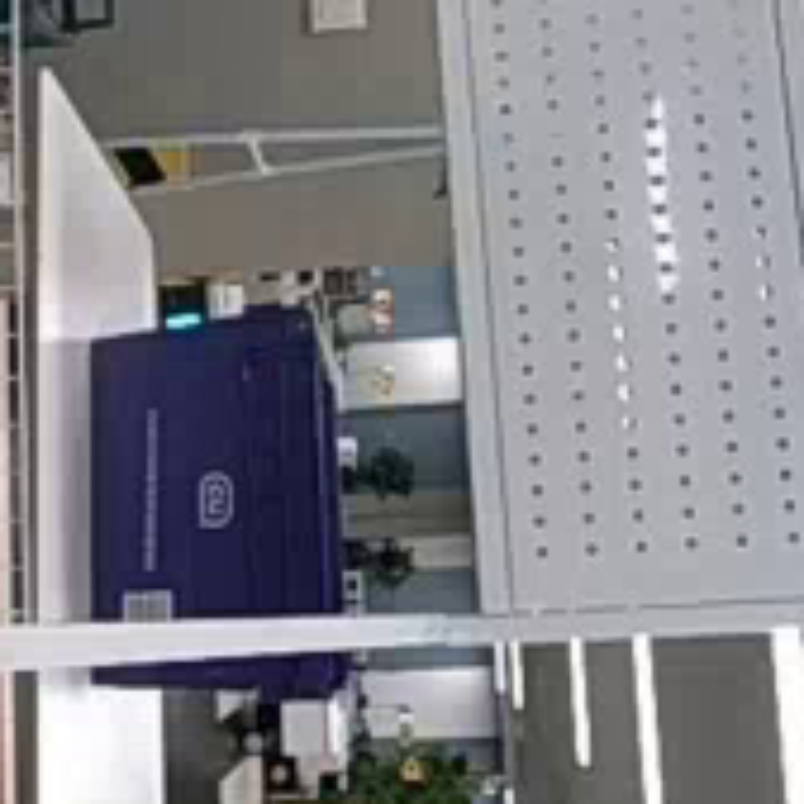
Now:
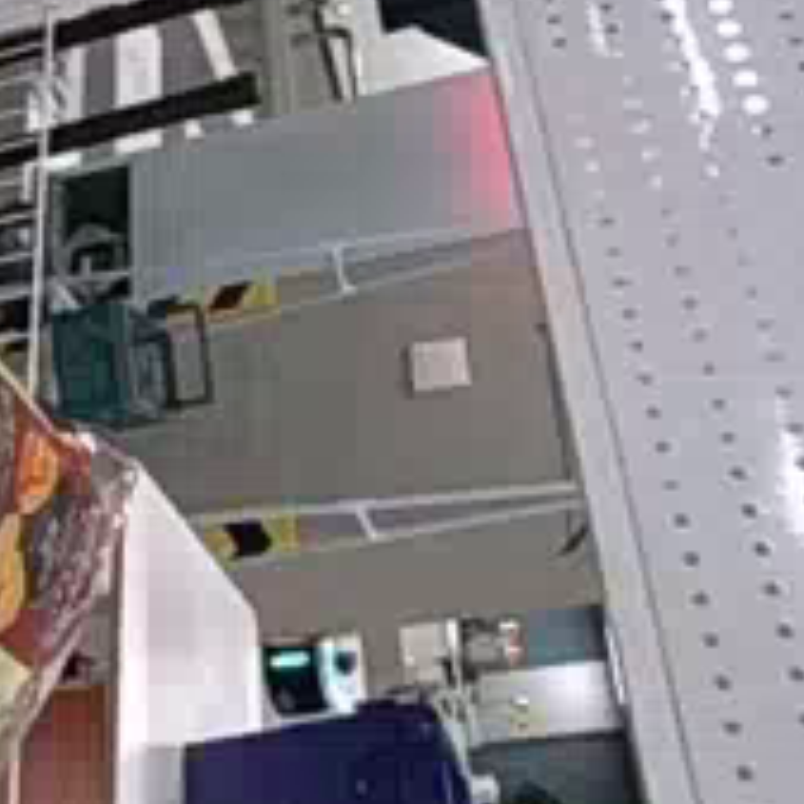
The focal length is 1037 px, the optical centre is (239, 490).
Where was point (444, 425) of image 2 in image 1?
[340, 65]
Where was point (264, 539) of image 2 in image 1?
[156, 170]
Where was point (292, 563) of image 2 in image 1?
[185, 195]
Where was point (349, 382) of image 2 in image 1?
[248, 16]
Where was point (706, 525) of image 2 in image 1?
[522, 87]
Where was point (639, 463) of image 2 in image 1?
[483, 39]
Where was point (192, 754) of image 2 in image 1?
[98, 347]
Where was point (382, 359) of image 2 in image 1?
out of view
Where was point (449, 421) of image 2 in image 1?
[344, 61]
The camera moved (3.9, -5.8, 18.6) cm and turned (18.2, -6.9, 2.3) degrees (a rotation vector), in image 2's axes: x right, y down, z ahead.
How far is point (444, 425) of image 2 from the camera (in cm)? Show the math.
Match in image 1: (340, 65)
Lens distortion: small
Corrected for the turn = (340, 65) rotated by (-18.2, 6.9, -2.3) degrees = (447, 406)
Shift in y = 406 − 425 = -19 px
Pixels from centre = 406 − 490 = -84 px
Depth = (focal length × move down − pixels from centre × move ahead) / shift = (1037 × (-5.8) − (-84) × 18.6) / (-19) = (-6014.6 − (-1562.4)) / (-19) = -4452.2 / (-19) = 234.3 cm
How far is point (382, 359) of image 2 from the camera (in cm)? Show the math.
Match in image 1: out of view, so can't triangulate
Estimated depth ≈ 239.9 cm
